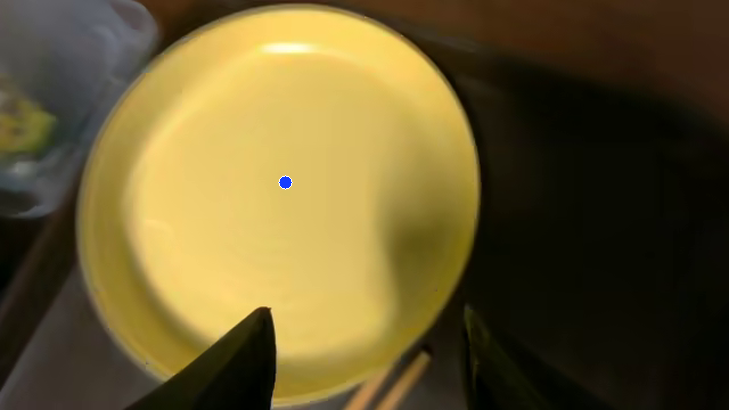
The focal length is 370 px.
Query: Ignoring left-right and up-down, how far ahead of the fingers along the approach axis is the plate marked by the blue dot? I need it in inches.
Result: 3.9
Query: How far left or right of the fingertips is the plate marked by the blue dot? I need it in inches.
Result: 1.5 left
